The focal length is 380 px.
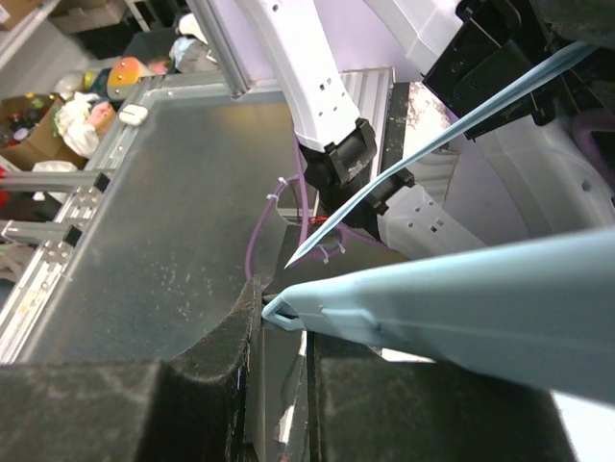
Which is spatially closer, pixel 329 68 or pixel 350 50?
pixel 329 68

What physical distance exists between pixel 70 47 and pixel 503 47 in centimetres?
280.3

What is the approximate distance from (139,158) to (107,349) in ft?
1.205

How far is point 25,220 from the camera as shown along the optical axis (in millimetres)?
718

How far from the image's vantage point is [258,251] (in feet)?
1.794

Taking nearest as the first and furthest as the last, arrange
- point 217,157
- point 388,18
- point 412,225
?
point 388,18, point 412,225, point 217,157

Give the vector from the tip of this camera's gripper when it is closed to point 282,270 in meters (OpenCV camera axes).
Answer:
(-0.033, 0.032, 0.373)

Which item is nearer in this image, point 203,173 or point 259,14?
point 259,14

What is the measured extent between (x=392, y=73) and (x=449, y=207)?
0.300 meters

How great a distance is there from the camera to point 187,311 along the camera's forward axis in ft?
1.739

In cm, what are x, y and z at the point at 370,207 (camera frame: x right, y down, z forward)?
(6.0, -2.5, 37.3)

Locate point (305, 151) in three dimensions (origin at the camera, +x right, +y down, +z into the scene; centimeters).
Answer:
(-0.6, -9.5, 44.3)

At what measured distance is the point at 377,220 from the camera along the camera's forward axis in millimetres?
376

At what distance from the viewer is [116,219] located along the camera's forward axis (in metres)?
0.659

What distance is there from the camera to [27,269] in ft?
2.154

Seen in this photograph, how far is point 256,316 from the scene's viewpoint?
3.96 inches

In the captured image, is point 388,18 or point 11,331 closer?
point 388,18

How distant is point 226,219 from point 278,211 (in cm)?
8.6

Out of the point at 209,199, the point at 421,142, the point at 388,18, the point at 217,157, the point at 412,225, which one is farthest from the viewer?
the point at 217,157

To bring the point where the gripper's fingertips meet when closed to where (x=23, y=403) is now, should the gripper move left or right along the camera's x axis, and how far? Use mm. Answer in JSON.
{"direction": "left", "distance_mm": 18}

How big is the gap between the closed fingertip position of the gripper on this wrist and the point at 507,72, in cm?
14.6

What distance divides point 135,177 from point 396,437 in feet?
2.485

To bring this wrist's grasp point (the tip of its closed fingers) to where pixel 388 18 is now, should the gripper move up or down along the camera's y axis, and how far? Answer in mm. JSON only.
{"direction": "up", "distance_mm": 146}

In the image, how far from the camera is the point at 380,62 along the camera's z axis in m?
0.679

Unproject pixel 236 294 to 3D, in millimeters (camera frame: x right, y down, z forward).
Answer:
(-101, 84, 521)

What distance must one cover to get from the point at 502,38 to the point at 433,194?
350 mm

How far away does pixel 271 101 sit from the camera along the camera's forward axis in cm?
70.7
